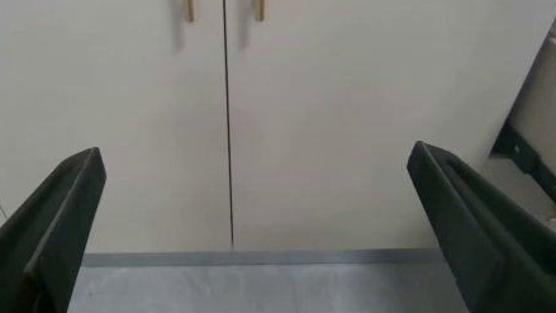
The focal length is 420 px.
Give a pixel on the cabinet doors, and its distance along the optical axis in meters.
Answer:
(234,71), 0.553 meters

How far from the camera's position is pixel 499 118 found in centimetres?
64.4

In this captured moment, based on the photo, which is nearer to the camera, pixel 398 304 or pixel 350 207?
pixel 350 207

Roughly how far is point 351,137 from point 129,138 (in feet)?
1.100

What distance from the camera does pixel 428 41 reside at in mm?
558

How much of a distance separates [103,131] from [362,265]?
0.611m

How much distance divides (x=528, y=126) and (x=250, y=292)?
564mm

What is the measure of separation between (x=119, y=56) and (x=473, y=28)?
1.484 ft

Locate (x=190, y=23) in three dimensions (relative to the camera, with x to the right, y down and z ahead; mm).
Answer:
(-110, -165, 507)

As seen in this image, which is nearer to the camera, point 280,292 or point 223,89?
point 223,89

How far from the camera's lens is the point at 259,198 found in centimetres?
70.0

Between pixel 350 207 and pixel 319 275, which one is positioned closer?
pixel 350 207

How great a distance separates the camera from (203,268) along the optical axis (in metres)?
0.868

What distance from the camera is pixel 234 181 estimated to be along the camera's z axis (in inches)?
26.48

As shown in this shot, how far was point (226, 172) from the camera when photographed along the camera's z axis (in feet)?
2.163

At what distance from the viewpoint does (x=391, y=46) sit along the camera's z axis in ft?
1.823

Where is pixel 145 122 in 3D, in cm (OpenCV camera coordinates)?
(-19.7, -5.0, 58.5)

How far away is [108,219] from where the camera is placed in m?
0.694
